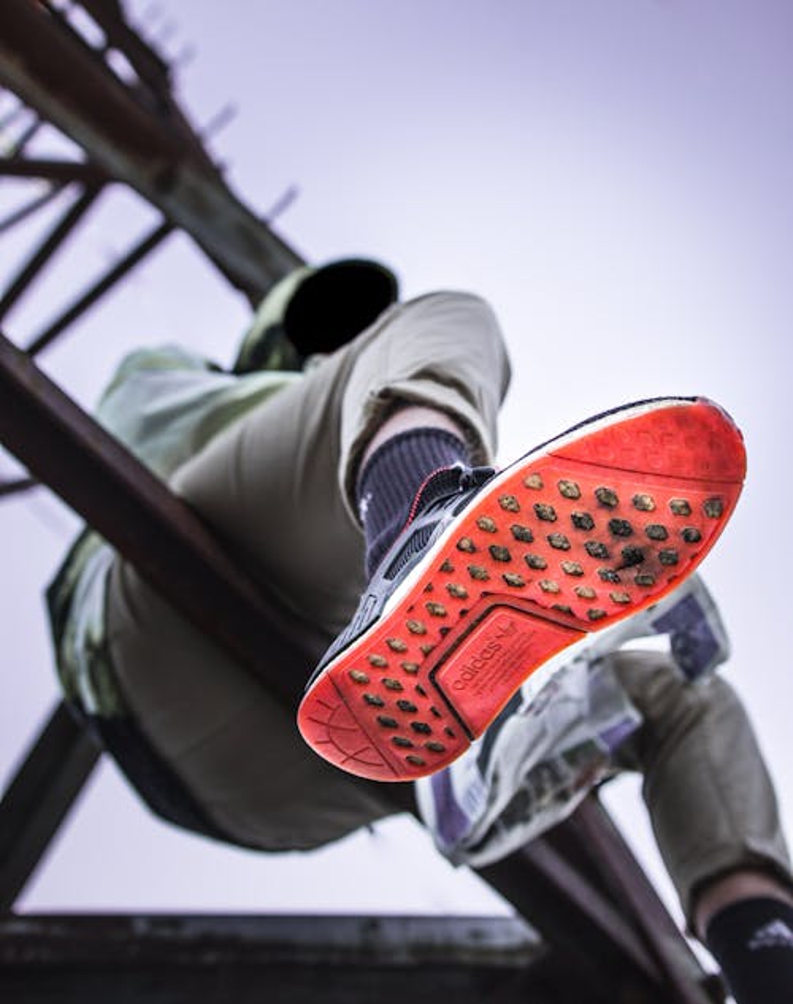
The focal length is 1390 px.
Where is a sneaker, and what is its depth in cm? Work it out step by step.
Position in the image: (517, 579)
Edges: (311, 744), (724, 414)
Span in the image = √((724 - 311)² + (744 - 414)²) = 529 px
Actual span ≈ 31.4 cm
Distance = focal length · actual span / span in the image = 1390 · 31.4 / 529 = 82.5 cm
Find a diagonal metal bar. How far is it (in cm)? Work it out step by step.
Position in the image: (100, 287)
Edges: (29, 352), (170, 222)
Span in the image = √((170 - 29)² + (352 - 222)²) = 192 px
Actual span ≈ 28.1 cm
Distance = focal length · actual span / span in the image = 1390 · 28.1 / 192 = 203.4 cm
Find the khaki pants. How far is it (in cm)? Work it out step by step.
Position in the image: (322, 589)
Edges: (175, 479), (784, 865)
Span in the image = √((784 - 175)² + (865 - 479)²) = 721 px
Actual span ≈ 62.6 cm
Distance = focal length · actual span / span in the image = 1390 · 62.6 / 721 = 120.7 cm
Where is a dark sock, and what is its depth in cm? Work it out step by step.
Position in the image: (400, 482)
Edges: (367, 571), (436, 429)
Span in the image = √((436 - 367)² + (571 - 429)²) = 158 px
Actual span ≈ 10.4 cm
Distance = focal length · actual span / span in the image = 1390 · 10.4 / 158 = 91.5 cm
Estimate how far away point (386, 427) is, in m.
0.93
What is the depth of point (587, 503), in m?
0.81
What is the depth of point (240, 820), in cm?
130.3
